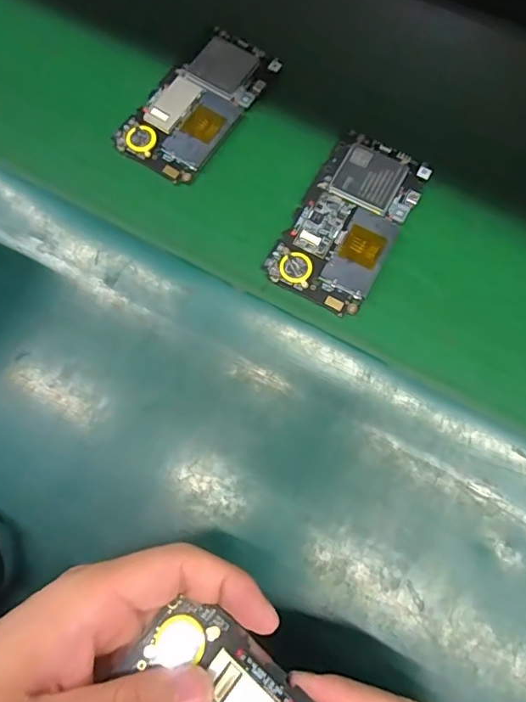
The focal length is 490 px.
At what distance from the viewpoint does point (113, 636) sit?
0.189 m

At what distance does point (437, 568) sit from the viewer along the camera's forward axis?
269 millimetres

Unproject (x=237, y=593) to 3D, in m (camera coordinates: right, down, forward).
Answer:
(-0.010, 0.098, 0.199)

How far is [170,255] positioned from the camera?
312 millimetres

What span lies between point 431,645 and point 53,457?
0.758ft

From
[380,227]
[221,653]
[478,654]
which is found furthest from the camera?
[380,227]

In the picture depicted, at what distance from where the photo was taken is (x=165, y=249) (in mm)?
313

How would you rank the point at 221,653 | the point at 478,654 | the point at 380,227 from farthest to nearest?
the point at 380,227
the point at 478,654
the point at 221,653

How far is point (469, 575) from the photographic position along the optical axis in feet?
0.879

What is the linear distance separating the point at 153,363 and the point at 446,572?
201mm

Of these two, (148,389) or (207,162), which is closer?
(148,389)

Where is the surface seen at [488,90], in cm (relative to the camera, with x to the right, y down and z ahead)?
(28.2, -32.7, 62.2)

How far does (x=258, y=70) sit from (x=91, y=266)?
193 mm

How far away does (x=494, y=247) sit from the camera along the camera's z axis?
1.072 feet

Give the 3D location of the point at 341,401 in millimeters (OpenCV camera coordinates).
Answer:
(46, 29, 287)

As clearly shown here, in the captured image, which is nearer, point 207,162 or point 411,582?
point 411,582

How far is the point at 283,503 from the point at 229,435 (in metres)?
0.050

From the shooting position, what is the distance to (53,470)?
285mm

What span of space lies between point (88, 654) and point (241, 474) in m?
0.123

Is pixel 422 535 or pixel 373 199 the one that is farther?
pixel 373 199

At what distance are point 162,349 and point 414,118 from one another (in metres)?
0.568

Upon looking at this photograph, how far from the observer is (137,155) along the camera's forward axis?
0.340 metres

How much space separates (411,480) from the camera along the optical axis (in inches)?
11.05
